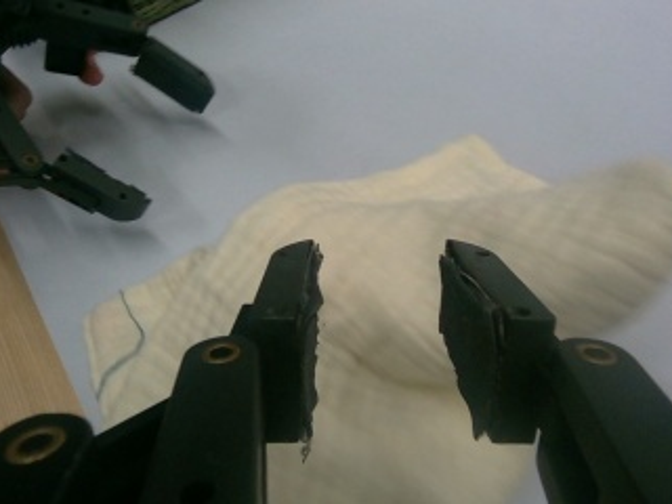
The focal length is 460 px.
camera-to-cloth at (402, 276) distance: 0.19 m
